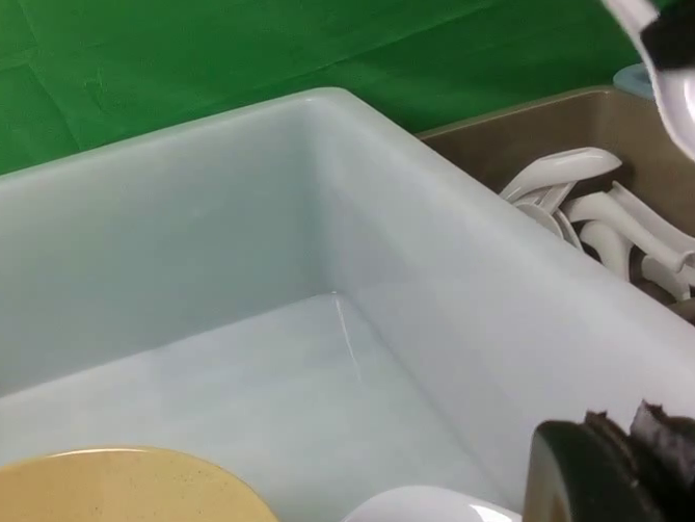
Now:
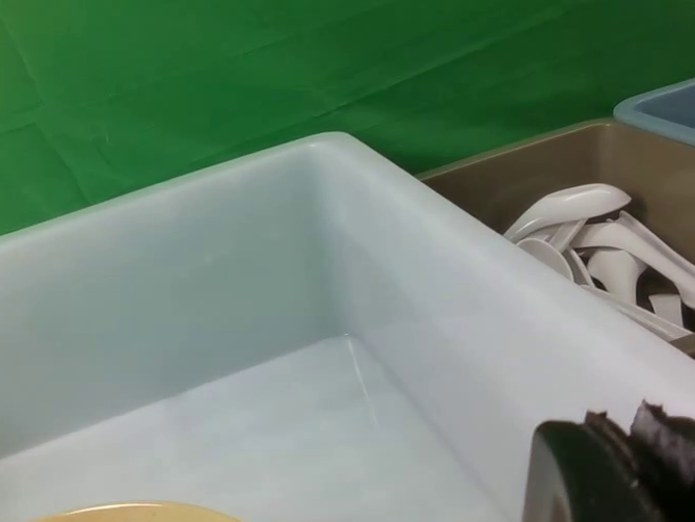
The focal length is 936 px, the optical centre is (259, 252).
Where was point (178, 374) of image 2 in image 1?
[164, 325]
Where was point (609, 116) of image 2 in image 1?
[608, 84]
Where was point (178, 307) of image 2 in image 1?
[167, 258]
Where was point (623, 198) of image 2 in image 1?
[615, 162]
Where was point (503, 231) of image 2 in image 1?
[500, 193]
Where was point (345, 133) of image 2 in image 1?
[343, 89]
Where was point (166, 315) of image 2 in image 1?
[155, 265]
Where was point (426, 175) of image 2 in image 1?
[424, 134]
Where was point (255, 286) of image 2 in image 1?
[245, 240]
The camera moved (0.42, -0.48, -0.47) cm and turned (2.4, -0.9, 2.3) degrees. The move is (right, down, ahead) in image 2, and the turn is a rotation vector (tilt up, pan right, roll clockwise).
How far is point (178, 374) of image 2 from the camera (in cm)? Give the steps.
Match in image 1: (164, 325)
Lens distortion: small
With the camera's turn undone = (164, 325) rotated by (-2.4, 0.9, -2.3) degrees = (182, 368)
Shift in y = 368 - 374 = -6 px, too small to triangulate
Depth: about 65.1 cm
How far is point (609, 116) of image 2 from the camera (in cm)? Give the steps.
Match in image 1: (608, 84)
Lens distortion: small
With the camera's turn undone = (608, 84) rotated by (-2.4, 0.9, -2.3) degrees = (616, 109)
Shift in x = 616 - 609 = 7 px, too small to triangulate
Depth: about 70.8 cm
